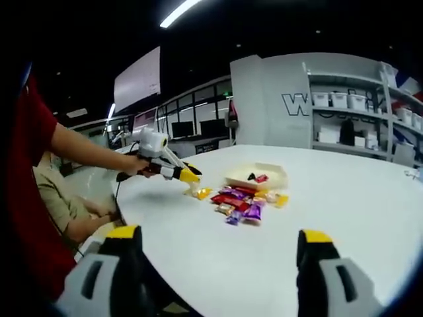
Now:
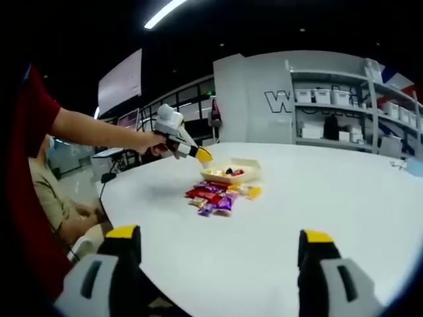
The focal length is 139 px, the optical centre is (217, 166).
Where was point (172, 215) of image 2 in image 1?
[197, 222]
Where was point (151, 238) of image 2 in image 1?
[176, 247]
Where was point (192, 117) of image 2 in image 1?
[208, 118]
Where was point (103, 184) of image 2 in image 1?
[118, 183]
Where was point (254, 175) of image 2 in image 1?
[279, 182]
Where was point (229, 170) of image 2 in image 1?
[252, 175]
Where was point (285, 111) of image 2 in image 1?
[302, 115]
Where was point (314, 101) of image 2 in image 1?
[331, 105]
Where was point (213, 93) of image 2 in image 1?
[230, 94]
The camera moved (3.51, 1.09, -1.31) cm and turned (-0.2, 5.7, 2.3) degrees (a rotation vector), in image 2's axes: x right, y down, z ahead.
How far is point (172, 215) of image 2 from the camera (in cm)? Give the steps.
Same point in image 1: (197, 222)
Lens distortion: too large to triangulate
Estimated depth ≈ 27.2 cm
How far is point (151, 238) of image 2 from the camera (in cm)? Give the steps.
Same point in image 1: (176, 247)
Lens distortion: too large to triangulate
Estimated depth ≈ 20.1 cm
